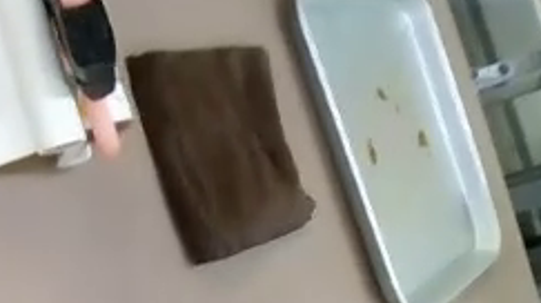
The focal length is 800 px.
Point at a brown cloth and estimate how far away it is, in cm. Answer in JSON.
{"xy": [205, 103], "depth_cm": 61.5}
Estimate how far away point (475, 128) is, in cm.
111.2
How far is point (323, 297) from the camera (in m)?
0.702
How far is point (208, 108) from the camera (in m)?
0.617
